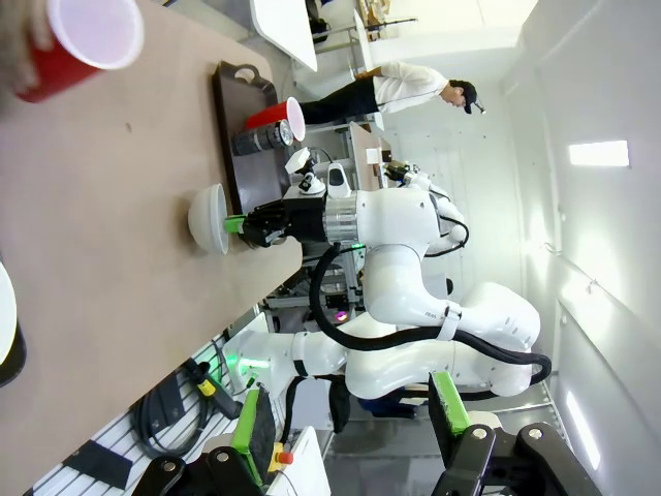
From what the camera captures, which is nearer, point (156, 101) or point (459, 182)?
point (156, 101)

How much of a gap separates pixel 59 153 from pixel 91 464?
1.417ft

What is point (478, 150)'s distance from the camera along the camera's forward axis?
13.444 ft

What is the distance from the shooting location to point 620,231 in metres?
2.091

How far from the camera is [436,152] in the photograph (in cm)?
423.4

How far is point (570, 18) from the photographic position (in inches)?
83.79

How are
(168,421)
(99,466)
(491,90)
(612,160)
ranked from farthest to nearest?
(491,90) → (612,160) → (168,421) → (99,466)

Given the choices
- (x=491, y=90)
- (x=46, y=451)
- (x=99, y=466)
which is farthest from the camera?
(x=491, y=90)

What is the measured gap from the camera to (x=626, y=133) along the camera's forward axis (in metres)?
1.844

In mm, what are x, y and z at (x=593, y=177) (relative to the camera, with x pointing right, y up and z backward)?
(2170, 631, -2401)

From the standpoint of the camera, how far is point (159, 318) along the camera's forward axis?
1.784 ft

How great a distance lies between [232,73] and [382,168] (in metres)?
1.619

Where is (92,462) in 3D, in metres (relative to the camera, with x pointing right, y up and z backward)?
(-0.333, -0.299, -0.411)

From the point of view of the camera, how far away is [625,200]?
78.25 inches

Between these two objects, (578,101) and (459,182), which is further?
(459,182)

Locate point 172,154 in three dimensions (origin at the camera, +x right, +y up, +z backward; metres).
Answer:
(-0.263, 0.179, -0.609)

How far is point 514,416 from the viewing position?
315.0cm

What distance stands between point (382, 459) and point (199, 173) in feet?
8.278

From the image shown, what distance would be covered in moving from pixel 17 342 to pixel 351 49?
12.161ft

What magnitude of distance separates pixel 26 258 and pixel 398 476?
2732 mm

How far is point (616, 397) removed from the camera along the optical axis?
6.915 feet

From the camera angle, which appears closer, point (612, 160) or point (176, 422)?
point (176, 422)

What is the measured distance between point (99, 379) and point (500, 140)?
4619mm
